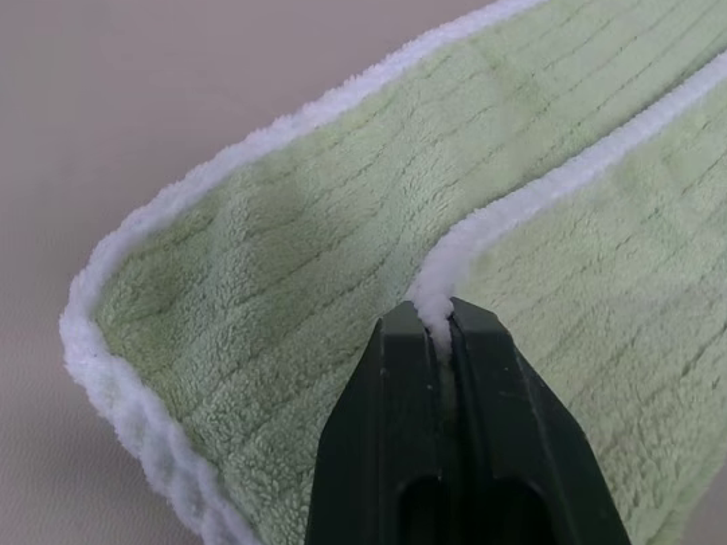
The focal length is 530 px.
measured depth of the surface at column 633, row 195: 12.7 centimetres.
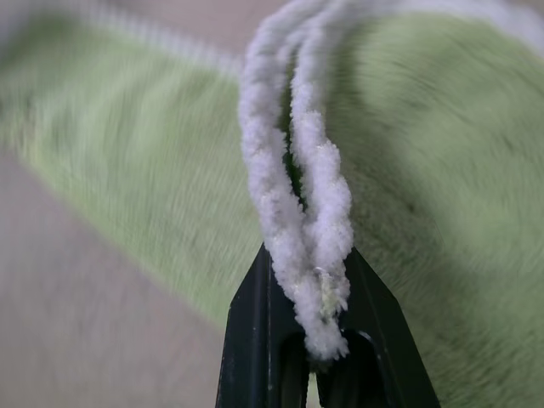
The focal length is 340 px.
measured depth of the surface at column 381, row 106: 10.5 centimetres.
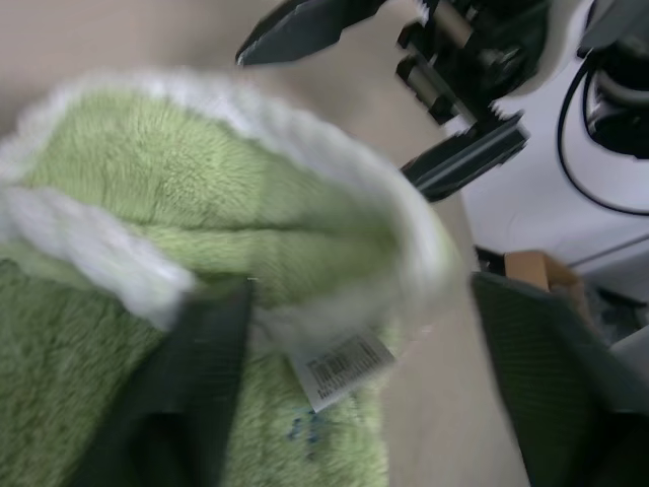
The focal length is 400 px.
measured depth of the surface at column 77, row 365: 8.8 centimetres.
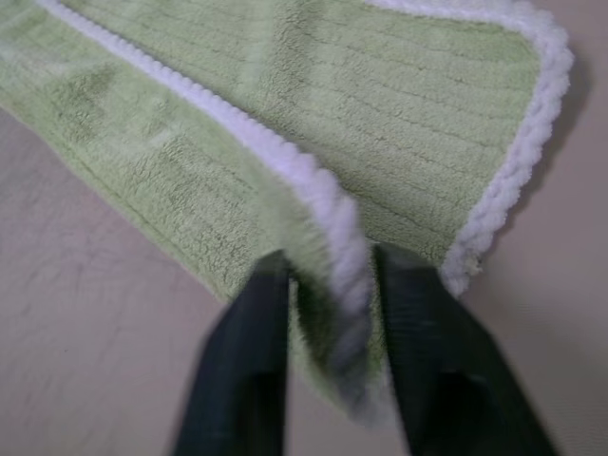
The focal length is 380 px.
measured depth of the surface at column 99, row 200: 16.9 centimetres.
